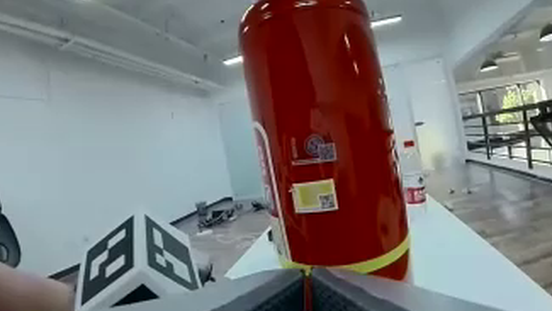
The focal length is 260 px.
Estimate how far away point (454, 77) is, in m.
4.784
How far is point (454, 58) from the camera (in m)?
4.668
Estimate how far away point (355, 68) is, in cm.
19.2
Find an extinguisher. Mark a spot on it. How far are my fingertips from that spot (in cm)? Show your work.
Where the fingertips would meet: at (291, 262), depth ≈ 10.7 cm
Extinguisher: at (321, 123), depth ≈ 18.5 cm
Ahead = object depth − fingertip depth = 18.5 − 10.7 = 7.8 cm
Right of the fingertips ≈ 1.7 cm
Down from the fingertips ≈ -6.7 cm
Total distance = √(ahead² + right² + down²) = √(7.8² + 1.7² + (-6.7)²) = 10.4 cm
